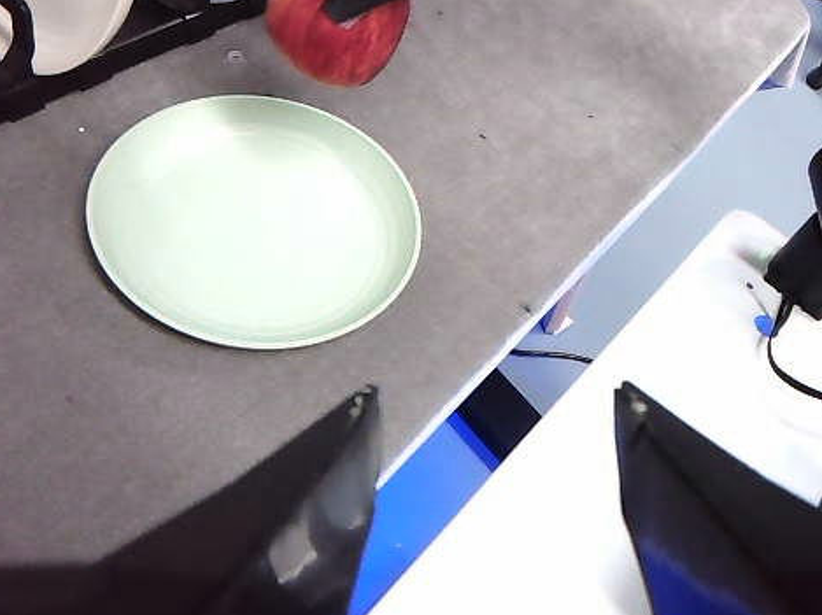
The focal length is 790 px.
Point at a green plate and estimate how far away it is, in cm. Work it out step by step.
Pixel: (253, 221)
Edge pixels: (88, 221), (419, 221)
Apparent size = 419 - 88 = 331 px
Actual size ≈ 19.8 cm
Distance = focal length * actual size / apparent size = 790 * 19.8 / 331 = 47.3 cm
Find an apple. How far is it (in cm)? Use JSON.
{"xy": [335, 55], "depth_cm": 46.5}
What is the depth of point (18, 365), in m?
0.42
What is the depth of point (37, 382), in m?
0.42
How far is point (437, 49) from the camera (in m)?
0.68
